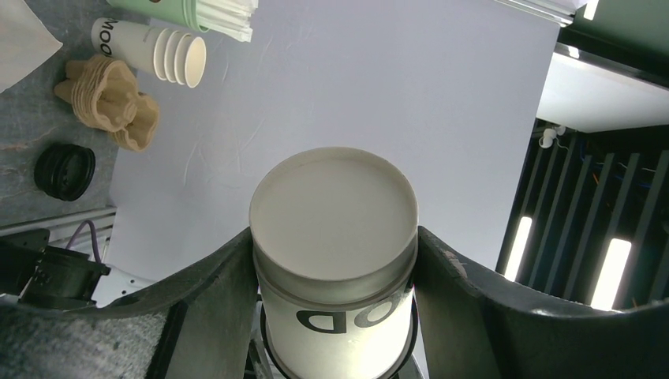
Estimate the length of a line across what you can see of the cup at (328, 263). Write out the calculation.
Physical span ≈ 5.8 cm
Opposite edges: (254, 263), (414, 263)
Span in the image = 414 − 254 = 160 px
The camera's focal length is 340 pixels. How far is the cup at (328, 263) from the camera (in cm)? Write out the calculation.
Distance = focal length × physical span ÷ span in the image = 340 × 5.8 ÷ 160 = 12.3 cm
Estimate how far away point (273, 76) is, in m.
0.79
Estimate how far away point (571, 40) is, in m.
1.63
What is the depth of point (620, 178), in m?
1.85
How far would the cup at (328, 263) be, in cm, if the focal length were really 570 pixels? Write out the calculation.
Distance = focal length × physical span ÷ span in the image = 570 × 5.8 ÷ 160 = 20.7 cm
